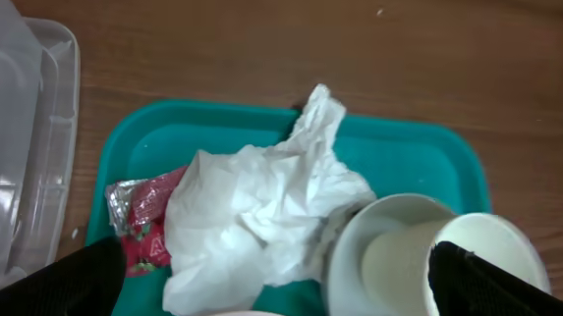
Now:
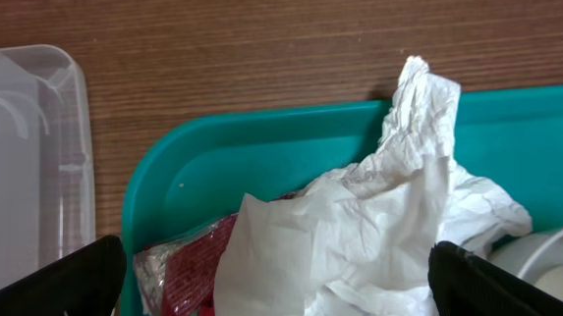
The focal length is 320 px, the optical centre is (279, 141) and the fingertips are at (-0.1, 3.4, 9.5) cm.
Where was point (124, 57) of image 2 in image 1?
[113, 45]
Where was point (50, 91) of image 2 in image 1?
[49, 58]
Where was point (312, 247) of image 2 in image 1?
[236, 186]
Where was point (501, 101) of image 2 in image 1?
[374, 125]
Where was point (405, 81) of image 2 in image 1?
[313, 99]
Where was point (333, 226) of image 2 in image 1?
[250, 175]
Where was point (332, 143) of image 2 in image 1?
[261, 134]
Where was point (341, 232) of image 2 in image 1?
[255, 180]
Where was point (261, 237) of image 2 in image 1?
[205, 173]
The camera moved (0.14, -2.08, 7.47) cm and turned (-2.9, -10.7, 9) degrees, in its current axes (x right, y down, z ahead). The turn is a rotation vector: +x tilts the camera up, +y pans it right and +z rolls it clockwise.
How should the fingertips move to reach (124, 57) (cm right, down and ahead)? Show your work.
Match in image 1: (113, 45)
Lens distortion: small
Corrected for the turn = (113, 45) rotated by (2.9, 10.7, -9) degrees = (168, 56)
Shift in x = 168 - 124 = 44 px
Pixels from centre = 168 - 279 = -111 px
Depth = (focal length * move right - pixels from centre * move ahead) / shift = (320 * 0.14 - (-111) * 7.47) / 44 = (44.8 - (-829.17)) / 44 = 873.97 / 44 = 19.9 cm
Right of the camera = (x - centre x) * depth / focal length = (124 - 279) * 19.9 / 320 = -9.6 cm
Down from the camera = (y - centre y) * depth / focal length = (57 - 141) * 19.9 / 320 = -5.2 cm
From the fingertips = (right, down, depth) - fingertips = (-9.6, -5.2, 19.9) - (-0.1, 3.4, 9.5) = (-9.5, -8.6, 10.4) cm
Between the fingers? no
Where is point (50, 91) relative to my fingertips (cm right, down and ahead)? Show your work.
Match in image 1: (49, 58)
Lens distortion: small
Corrected for the turn = (49, 58) rotated by (2.9, 10.7, -9) degrees = (118, 80)
Shift in x = 118 - 50 = 68 px
Pixels from centre = 118 - 279 = -161 px
Depth = (focal length * move right - pixels from centre * move ahead) / shift = (320 * 0.14 - (-161) * 7.47) / 68 = (44.8 - (-1202.67)) / 68 = 1247.47 / 68 = 18.3 cm
Right of the camera ≈ -13.3 cm
Down from the camera ≈ -2.9 cm
From the fingertips = (right, down, depth) - fingertips = (-13.3, -2.9, 18.3) - (-0.1, 3.4, 9.5) = (-13.2, -6.3, 8.8) cm
Between the fingers? no
